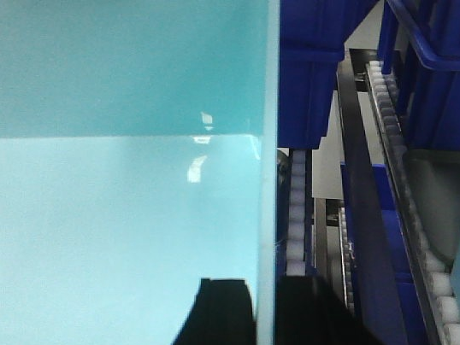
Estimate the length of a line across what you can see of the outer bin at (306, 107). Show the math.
Actual span ≈ 15.9 cm
Edges: (302, 148), (312, 48)
Span in the image = √((312 − 302)² + (148 − 48)²) = 100 px
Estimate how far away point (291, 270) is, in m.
0.539
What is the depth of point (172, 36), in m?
0.201
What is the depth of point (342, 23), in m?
0.563
